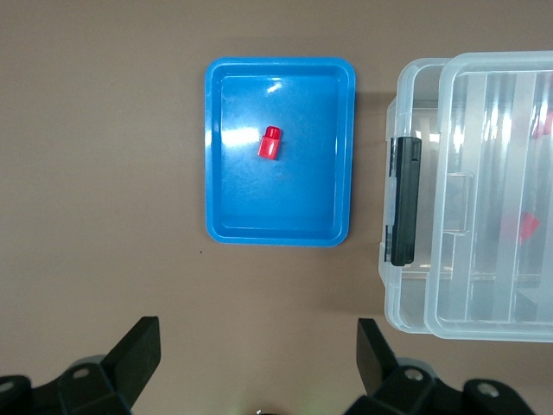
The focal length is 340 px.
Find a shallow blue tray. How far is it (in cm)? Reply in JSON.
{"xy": [289, 199], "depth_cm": 63.7}
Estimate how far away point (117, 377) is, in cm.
11.4
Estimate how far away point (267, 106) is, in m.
0.61
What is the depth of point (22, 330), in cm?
70.3
